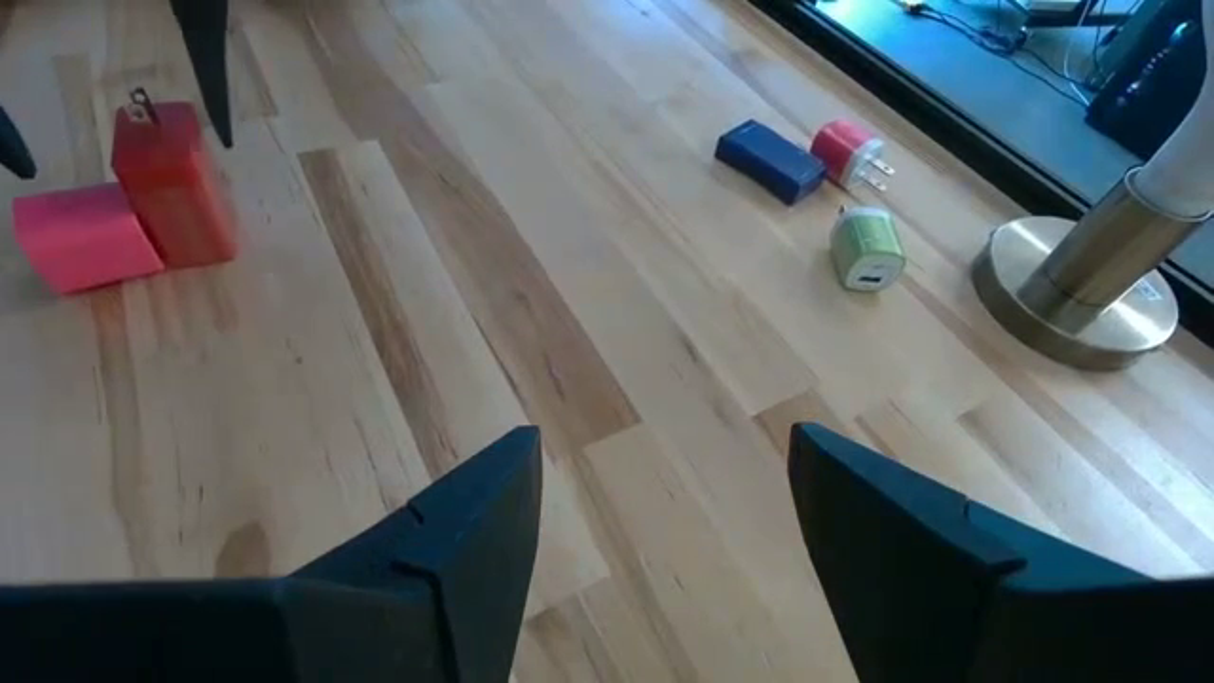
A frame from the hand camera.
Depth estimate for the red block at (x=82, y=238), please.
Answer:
9.6 inches.
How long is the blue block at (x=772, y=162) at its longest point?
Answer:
2.5 inches.
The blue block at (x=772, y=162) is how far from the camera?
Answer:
14.5 inches.
